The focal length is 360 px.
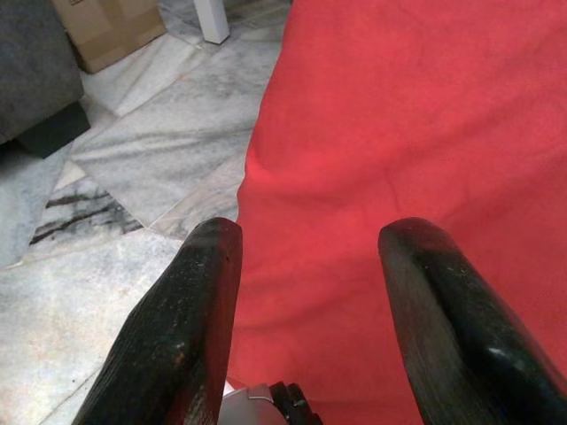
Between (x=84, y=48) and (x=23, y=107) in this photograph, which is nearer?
(x=23, y=107)

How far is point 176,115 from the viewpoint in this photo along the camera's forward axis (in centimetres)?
77.4

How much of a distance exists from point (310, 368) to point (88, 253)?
0.465 metres

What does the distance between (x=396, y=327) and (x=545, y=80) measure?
16.1 centimetres

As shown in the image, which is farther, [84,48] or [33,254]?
[84,48]

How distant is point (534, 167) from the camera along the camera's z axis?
0.185 metres

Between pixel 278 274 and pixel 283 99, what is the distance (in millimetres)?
149

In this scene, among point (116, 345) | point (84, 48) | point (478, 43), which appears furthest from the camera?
point (84, 48)

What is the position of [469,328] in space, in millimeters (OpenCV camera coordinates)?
(31, 20, 59)

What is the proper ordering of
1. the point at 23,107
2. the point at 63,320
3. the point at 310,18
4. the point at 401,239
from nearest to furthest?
the point at 401,239
the point at 310,18
the point at 63,320
the point at 23,107

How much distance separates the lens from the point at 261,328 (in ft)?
1.164

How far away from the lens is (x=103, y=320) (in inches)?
21.60

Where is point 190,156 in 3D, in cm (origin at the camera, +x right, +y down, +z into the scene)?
(-18.6, -10.9, 70.9)

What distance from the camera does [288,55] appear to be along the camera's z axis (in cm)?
26.8

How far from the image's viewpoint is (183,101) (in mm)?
795

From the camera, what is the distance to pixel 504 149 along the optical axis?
0.191 m

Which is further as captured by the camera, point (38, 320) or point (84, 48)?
point (84, 48)

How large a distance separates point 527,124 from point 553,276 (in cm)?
8.6

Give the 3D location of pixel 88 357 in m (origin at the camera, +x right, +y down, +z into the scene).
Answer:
(-0.288, 0.216, 0.523)

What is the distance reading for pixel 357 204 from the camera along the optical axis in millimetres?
252

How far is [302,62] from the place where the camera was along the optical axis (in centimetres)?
25.8

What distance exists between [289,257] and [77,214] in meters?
0.527

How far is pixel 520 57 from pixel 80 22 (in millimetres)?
906
